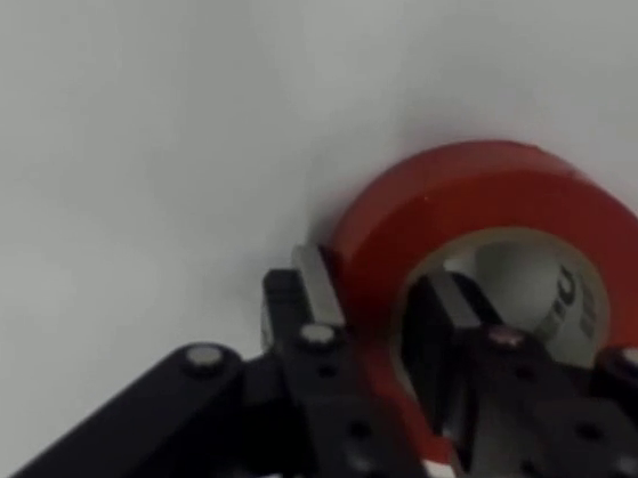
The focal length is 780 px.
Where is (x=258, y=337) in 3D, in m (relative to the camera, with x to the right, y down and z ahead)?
(-0.014, 0.022, 0.178)

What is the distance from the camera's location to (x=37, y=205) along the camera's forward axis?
163 millimetres

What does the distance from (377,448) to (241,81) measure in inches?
3.38

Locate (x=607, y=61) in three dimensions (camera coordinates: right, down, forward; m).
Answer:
(0.055, -0.035, 0.158)

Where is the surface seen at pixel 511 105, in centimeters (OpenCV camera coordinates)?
(3.8, -2.7, 16.1)

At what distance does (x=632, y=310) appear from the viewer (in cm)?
16.2

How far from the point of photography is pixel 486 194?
15.0 cm

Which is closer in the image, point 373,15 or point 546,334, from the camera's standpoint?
point 373,15

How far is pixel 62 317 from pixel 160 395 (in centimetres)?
7.3

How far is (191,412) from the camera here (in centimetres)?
10.7

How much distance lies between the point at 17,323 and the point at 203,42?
0.078 m

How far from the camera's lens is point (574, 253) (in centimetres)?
15.7

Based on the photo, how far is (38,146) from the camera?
15.8 cm

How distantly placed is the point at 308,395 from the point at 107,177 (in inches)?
2.99

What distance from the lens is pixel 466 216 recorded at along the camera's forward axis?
0.151 meters

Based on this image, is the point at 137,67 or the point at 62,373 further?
the point at 62,373

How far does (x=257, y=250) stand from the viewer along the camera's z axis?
0.170 meters

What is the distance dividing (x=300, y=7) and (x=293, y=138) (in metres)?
0.026

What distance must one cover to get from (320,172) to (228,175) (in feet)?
0.063

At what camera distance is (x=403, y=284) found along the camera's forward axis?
0.513 ft

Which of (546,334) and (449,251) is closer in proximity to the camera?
(449,251)
